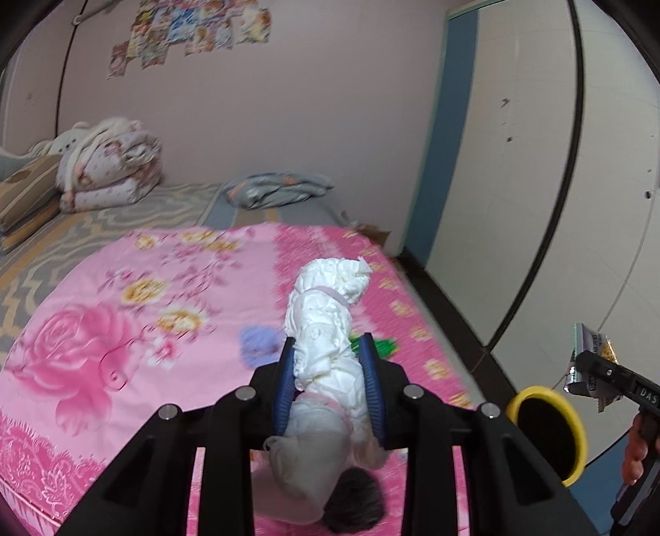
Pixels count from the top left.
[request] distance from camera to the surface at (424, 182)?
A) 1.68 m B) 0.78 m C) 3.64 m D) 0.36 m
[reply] A
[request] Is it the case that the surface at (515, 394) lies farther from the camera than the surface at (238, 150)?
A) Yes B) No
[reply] B
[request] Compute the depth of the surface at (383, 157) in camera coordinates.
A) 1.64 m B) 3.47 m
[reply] A
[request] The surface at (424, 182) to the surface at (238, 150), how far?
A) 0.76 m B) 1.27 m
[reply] B
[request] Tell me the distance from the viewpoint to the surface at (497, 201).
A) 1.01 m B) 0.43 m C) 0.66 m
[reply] A
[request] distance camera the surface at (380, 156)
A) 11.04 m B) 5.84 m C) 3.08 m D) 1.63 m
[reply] D
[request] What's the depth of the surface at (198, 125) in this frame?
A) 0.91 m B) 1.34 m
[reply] B
